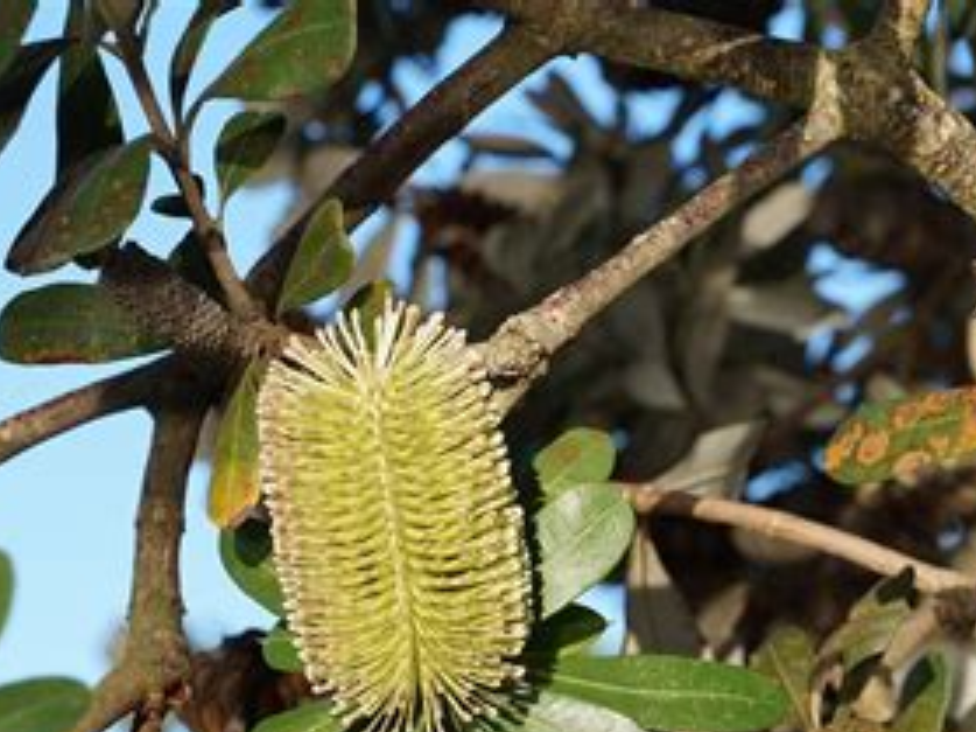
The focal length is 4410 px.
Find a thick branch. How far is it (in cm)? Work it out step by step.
Pixel: (641, 257)
Edge pixels: (488, 373), (830, 113)
Size in pixels = √((830 - 488)² + (373 - 113)²) = 430 px
True size ≈ 10.8 cm
Depth = focal length · true size / size in pixels = 4410 · 10.8 / 430 = 110.8 cm
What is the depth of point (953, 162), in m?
1.137
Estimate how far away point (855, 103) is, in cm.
114.4
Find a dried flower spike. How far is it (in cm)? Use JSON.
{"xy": [393, 523], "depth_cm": 103.6}
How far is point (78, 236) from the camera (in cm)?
105.6
